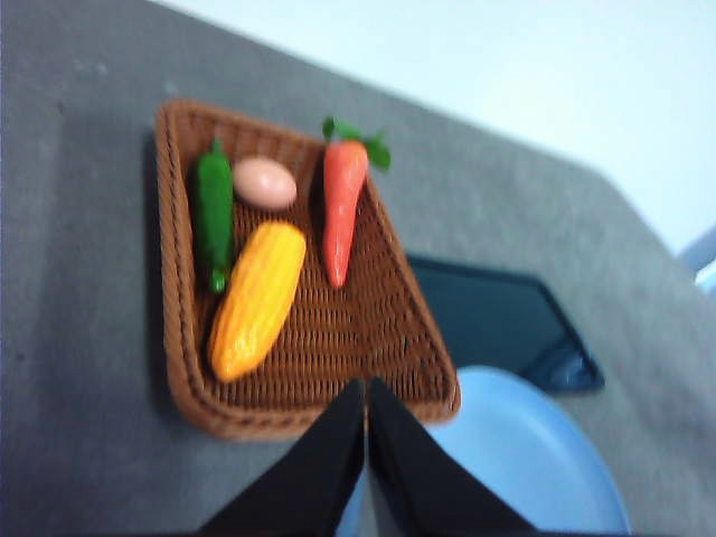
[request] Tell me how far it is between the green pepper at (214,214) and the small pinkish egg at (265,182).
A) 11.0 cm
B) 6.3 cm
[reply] B) 6.3 cm
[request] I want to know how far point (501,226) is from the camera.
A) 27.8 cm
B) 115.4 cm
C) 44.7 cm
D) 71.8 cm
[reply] D) 71.8 cm
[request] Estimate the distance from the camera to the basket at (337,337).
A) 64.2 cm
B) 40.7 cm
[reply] B) 40.7 cm
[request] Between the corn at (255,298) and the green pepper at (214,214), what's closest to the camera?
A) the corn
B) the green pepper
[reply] A) the corn
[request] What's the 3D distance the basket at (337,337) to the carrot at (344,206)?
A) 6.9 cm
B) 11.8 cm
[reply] B) 11.8 cm
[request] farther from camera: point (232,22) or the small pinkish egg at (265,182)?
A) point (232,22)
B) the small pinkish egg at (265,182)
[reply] A) point (232,22)
